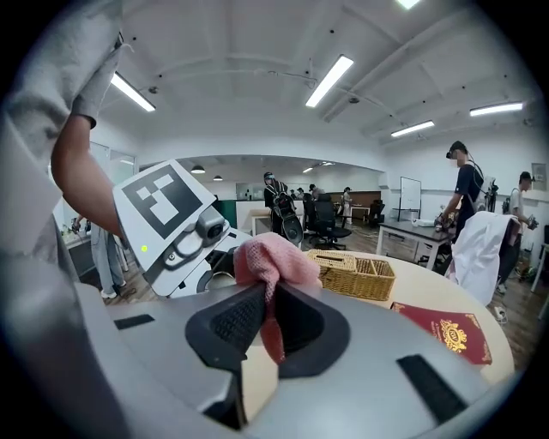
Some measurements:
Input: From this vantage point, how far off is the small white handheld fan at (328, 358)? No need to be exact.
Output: No small white handheld fan in view.
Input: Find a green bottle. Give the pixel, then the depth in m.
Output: Can't see any green bottle.
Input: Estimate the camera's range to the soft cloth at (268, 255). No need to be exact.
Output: 0.1 m.
